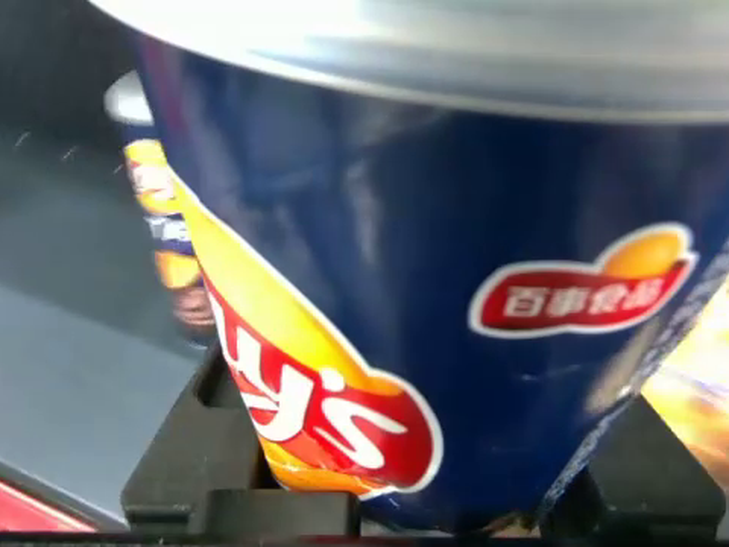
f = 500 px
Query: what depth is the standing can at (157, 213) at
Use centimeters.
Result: 33.5cm
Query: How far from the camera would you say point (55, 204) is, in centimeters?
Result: 58.0cm
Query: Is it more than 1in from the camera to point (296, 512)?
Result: yes
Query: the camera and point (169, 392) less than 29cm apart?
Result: no
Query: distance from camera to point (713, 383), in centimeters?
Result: 27.7cm
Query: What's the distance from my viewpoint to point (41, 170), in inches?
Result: 24.5in
